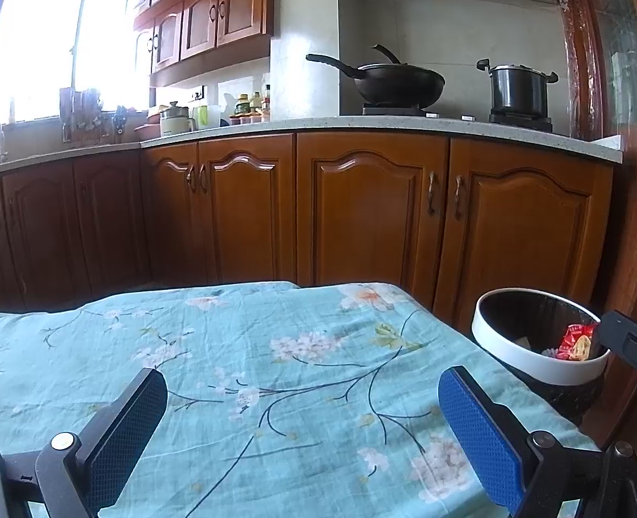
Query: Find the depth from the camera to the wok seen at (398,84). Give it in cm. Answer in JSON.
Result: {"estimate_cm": 95.3}
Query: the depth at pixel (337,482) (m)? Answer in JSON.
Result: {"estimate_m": 0.189}
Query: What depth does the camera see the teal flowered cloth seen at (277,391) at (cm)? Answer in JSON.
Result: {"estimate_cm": 28.3}
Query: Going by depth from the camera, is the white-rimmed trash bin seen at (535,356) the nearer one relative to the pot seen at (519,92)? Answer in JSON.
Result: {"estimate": true}
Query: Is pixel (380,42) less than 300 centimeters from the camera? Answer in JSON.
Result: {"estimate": true}
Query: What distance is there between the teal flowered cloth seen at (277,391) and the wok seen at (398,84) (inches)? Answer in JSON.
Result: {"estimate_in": 39.3}
